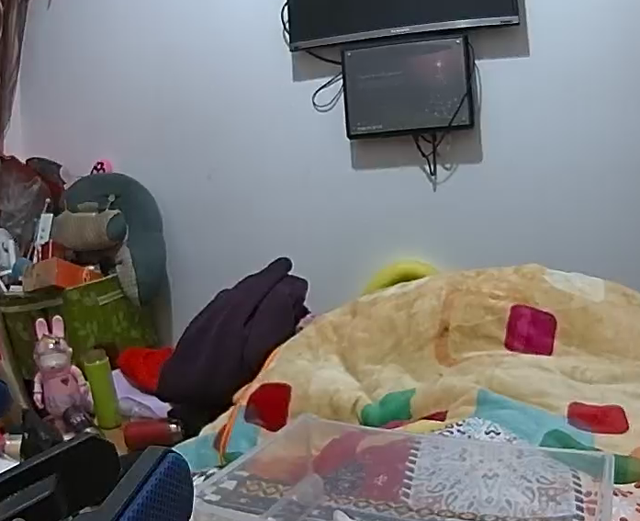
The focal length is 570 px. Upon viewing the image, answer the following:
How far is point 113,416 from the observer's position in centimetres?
123.1

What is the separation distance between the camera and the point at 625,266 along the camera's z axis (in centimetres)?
159.1

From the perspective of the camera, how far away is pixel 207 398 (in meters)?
1.076

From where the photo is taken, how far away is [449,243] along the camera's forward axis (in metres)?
1.773

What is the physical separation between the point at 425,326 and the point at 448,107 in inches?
35.38

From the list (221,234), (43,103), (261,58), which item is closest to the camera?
(261,58)

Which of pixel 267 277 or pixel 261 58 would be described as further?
pixel 261 58

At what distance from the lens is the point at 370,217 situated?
1842mm

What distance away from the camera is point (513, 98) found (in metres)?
1.619

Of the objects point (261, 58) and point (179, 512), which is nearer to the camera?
point (179, 512)

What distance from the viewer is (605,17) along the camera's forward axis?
147.3 cm

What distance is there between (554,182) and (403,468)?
1.389 meters

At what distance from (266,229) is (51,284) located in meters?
0.764

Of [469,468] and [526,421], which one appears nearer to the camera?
[469,468]

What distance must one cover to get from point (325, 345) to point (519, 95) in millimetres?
1057

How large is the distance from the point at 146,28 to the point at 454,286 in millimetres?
1659

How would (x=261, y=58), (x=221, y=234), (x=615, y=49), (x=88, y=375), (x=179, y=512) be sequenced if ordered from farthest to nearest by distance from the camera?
(x=221, y=234) → (x=261, y=58) → (x=615, y=49) → (x=88, y=375) → (x=179, y=512)

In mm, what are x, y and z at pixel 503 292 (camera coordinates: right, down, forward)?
(320, 55, 958)

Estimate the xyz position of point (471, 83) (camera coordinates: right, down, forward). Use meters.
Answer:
(0.434, -0.535, 1.597)

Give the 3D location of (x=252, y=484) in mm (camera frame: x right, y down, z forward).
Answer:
(-54, 161, 391)

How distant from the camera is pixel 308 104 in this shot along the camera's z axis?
184.3 centimetres

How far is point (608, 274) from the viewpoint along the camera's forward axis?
1616 millimetres

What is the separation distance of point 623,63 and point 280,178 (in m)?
1.173
